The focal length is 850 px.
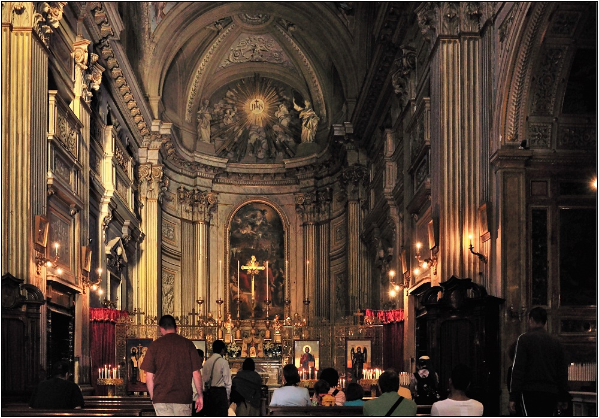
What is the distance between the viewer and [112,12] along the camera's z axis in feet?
66.9

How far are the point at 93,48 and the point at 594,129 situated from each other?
12.4 metres

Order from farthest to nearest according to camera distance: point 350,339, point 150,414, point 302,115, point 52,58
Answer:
point 302,115
point 350,339
point 52,58
point 150,414

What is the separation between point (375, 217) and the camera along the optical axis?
26344 millimetres

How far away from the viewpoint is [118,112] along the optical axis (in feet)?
81.9

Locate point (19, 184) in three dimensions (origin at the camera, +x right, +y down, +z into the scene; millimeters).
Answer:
(-4706, -408, 14266)

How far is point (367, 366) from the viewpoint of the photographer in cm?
2386

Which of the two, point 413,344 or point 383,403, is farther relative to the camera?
point 413,344

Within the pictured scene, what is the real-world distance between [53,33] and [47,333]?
19.8 ft

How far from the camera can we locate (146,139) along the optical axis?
2919 centimetres

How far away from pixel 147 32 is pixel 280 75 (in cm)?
769

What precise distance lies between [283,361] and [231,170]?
977 centimetres

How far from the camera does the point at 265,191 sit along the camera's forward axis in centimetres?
3538

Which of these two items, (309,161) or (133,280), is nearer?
(133,280)

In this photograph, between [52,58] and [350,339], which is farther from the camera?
[350,339]

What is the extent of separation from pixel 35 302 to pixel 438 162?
760cm

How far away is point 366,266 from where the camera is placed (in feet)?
96.5

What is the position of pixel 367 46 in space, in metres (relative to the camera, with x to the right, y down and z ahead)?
(2.27, -5.42, 28.30)

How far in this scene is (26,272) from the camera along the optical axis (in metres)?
13.9

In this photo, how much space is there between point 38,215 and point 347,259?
17724mm

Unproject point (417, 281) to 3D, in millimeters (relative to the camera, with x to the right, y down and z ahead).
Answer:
(2678, 1656, 19312)

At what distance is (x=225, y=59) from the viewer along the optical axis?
34531mm

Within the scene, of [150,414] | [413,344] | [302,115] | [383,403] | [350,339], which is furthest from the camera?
[302,115]
